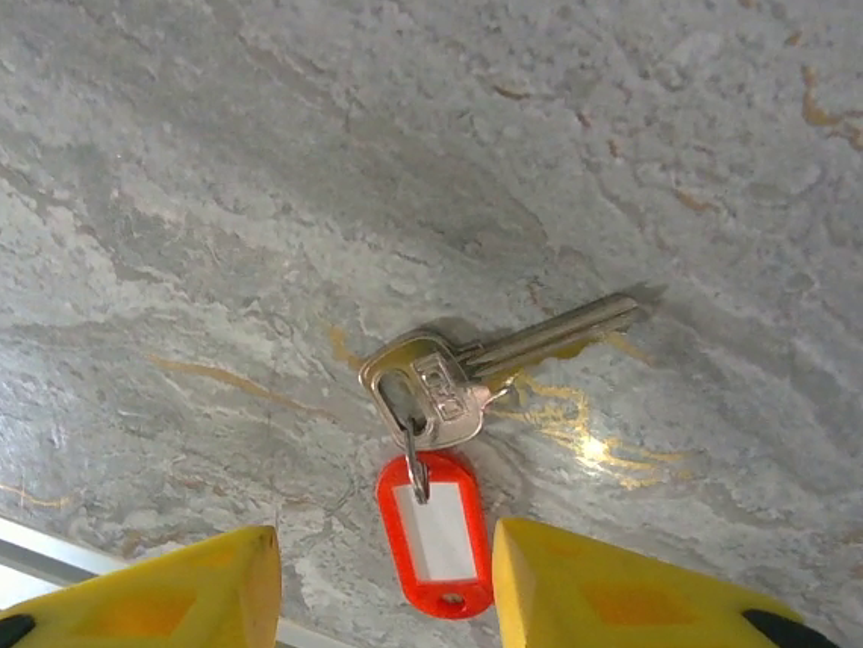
In this shot, the vertical image direction of the keys at pixel <477, 371> with respect to the red plastic tag at pixel <427, 535> is up.
Decreasing the gripper's distance from the keys at pixel <477, 371> requires a lateral move to the right.
